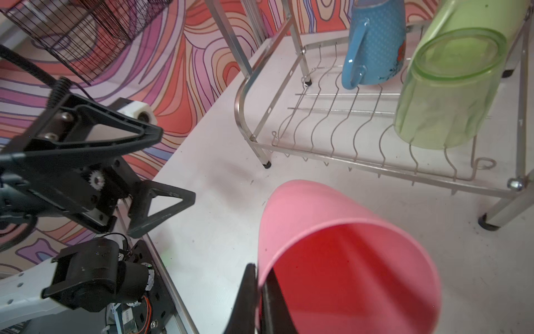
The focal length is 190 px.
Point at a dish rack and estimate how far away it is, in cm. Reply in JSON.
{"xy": [316, 115], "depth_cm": 40.1}
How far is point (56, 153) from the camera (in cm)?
12.0
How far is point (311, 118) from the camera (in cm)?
40.3
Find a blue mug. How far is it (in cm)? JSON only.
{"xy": [377, 35], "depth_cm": 25.6}
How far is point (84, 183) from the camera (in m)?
0.160
